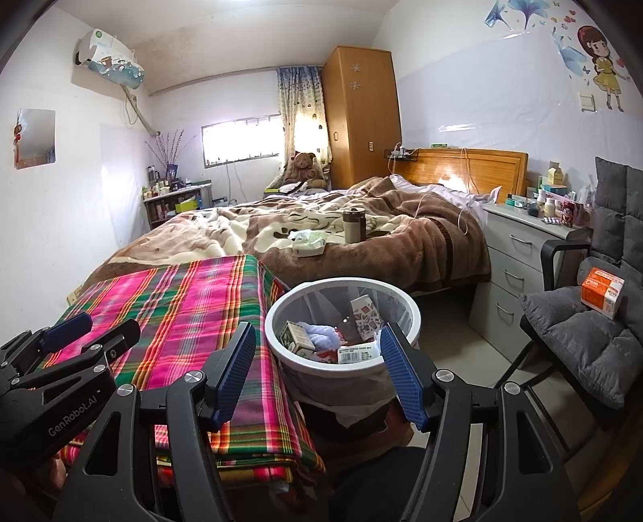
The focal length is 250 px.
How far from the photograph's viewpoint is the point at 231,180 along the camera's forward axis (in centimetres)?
267.2

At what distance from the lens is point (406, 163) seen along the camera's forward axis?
1.88 metres

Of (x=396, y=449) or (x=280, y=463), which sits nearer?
(x=280, y=463)

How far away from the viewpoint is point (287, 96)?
2.32 m

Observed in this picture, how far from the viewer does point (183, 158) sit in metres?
2.43

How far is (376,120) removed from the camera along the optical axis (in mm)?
1960

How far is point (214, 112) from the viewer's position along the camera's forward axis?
7.584 ft

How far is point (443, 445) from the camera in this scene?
0.149 ft

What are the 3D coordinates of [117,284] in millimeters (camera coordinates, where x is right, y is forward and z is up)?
(-563, 541, -49)

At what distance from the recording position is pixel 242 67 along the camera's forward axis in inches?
80.79

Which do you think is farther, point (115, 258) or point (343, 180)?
point (343, 180)

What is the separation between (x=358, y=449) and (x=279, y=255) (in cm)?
61.7

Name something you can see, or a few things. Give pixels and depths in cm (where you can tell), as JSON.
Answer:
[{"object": "orange box", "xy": [602, 292]}, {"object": "white-rimmed trash bin", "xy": [345, 280], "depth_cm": 47.6}, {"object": "grey cushion", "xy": [582, 345]}, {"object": "brown mug", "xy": [354, 226], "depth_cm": 86.1}, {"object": "crumpled tissue pack", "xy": [308, 243], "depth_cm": 79.5}]

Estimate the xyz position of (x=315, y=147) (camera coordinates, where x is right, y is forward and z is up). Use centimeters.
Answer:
(0.7, 261.0, 137.3)

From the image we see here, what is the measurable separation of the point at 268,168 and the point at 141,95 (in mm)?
1880

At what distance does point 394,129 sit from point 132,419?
251.9 cm

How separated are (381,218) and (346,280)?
69.5 centimetres

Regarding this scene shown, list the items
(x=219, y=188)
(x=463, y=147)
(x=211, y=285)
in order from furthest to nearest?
(x=219, y=188)
(x=463, y=147)
(x=211, y=285)
